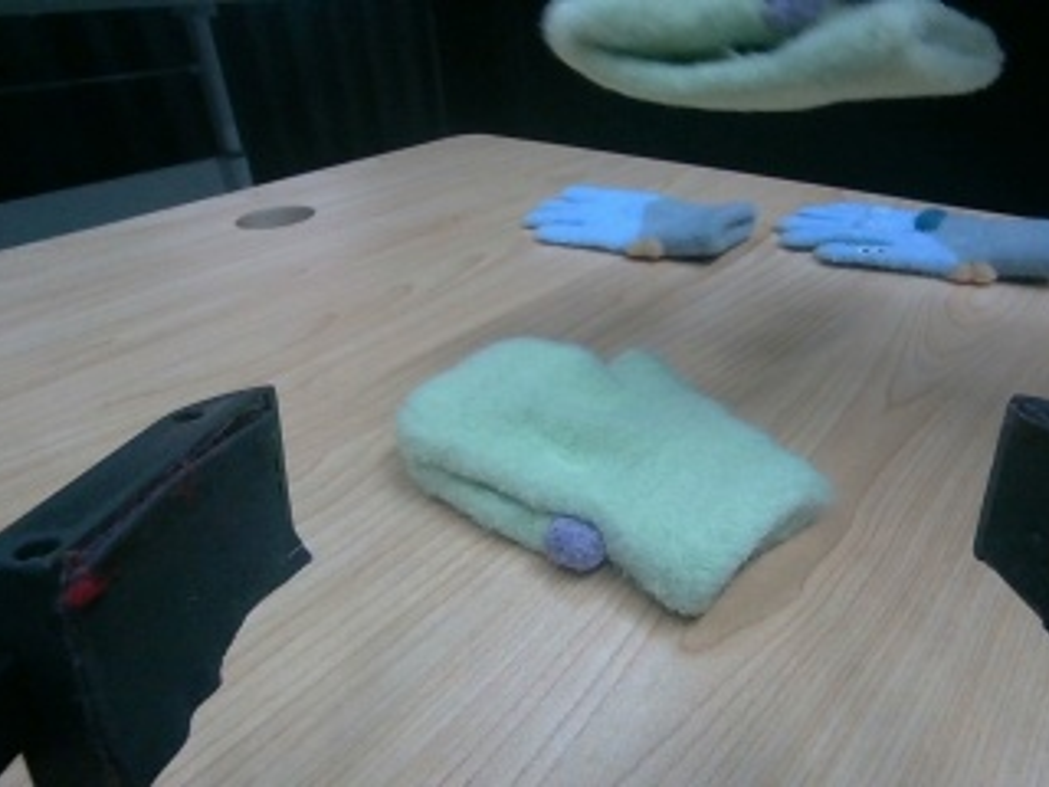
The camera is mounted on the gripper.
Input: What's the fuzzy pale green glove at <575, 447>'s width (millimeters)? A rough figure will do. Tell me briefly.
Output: Close to 107 mm.
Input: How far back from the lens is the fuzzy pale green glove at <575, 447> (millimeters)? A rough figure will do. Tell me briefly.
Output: The fuzzy pale green glove at <575, 447> sits about 200 mm away.
